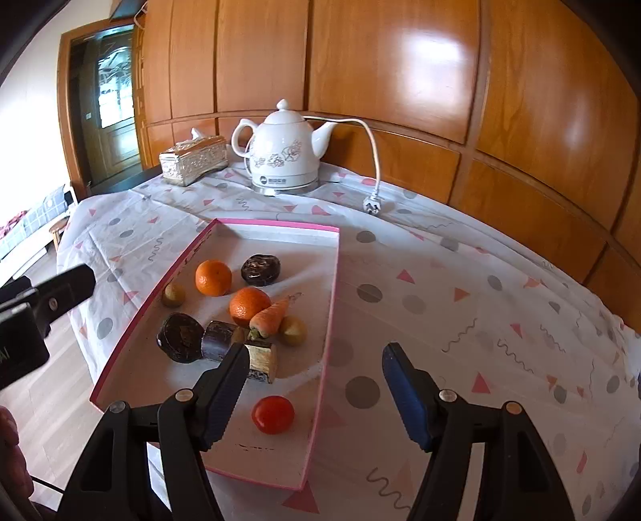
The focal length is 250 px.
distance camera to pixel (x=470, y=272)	0.322 metres
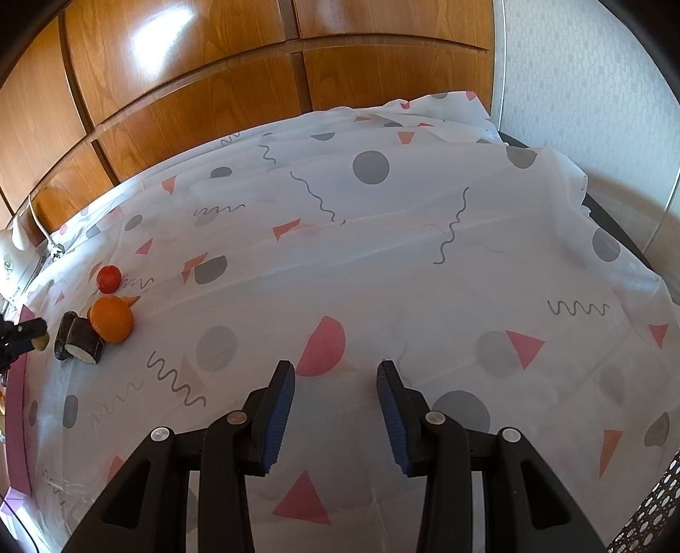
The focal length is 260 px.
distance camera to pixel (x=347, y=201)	0.221 metres
